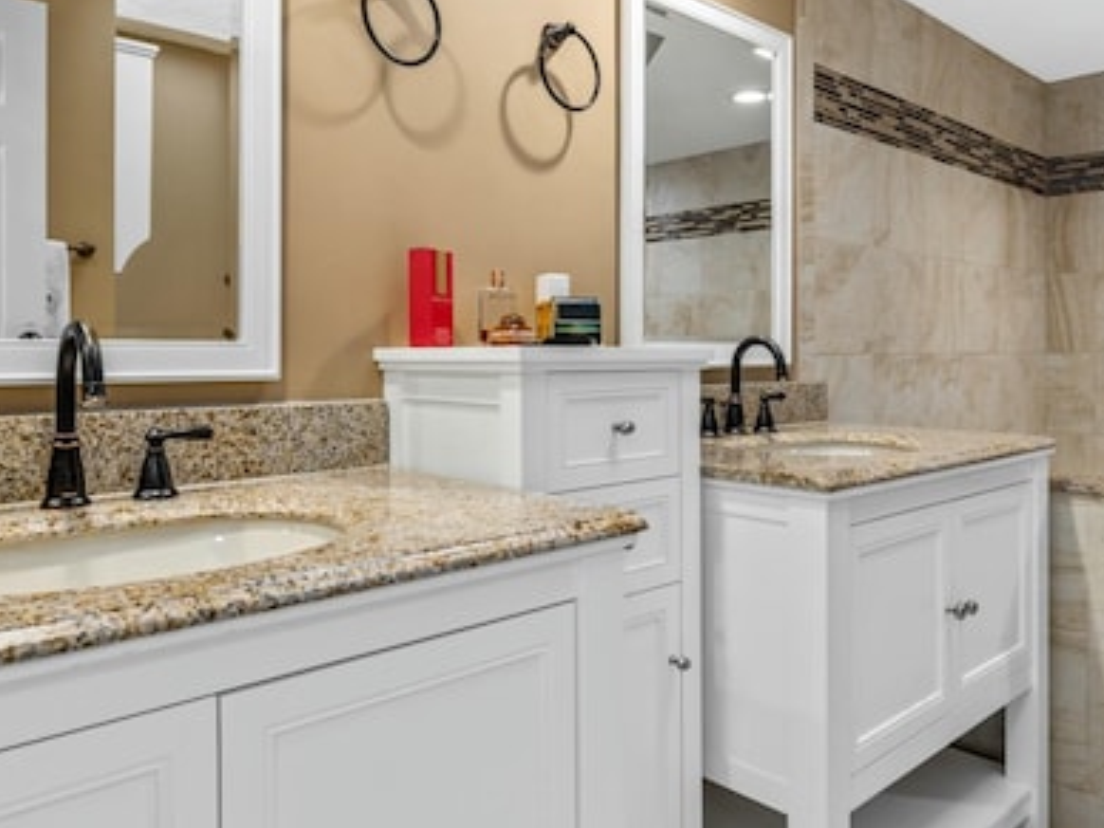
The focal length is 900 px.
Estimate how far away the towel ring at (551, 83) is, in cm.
186.9
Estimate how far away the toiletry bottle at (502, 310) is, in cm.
172.8
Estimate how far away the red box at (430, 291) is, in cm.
160.5
